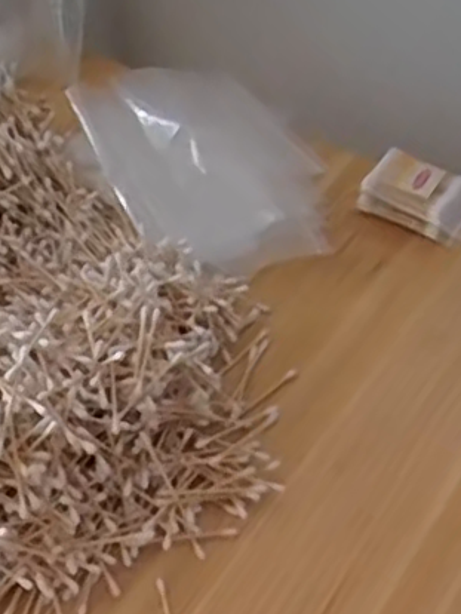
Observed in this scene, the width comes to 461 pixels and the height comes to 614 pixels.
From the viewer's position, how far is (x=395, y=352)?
0.608m

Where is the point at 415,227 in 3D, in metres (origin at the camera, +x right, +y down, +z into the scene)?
(0.135, -0.058, 0.657)

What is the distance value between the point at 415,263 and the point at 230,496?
227 millimetres

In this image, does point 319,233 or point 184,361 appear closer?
point 184,361

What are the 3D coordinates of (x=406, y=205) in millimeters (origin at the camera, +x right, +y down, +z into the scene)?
(128, -74, 655)

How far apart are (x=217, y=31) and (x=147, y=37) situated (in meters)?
0.086

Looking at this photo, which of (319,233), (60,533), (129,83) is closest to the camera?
(60,533)

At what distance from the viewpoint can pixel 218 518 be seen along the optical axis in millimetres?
538

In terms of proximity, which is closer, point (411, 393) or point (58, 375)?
point (58, 375)

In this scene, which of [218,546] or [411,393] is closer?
[218,546]

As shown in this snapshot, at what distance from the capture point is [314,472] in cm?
55.6

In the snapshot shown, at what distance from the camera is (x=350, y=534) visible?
0.535 meters

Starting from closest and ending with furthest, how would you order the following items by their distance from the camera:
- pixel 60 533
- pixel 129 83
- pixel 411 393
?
pixel 60 533 → pixel 411 393 → pixel 129 83

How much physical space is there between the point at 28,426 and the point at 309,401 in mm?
196

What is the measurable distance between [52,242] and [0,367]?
0.168 metres

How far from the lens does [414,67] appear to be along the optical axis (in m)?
0.753

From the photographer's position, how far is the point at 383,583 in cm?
51.9

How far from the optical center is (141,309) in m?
0.565

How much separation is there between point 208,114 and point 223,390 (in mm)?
238

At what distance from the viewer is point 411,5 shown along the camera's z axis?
0.723m

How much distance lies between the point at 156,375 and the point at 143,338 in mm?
27

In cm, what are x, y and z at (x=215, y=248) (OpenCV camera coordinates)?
(-1.2, -4.3, 64.3)

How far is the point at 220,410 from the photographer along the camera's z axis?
0.580m
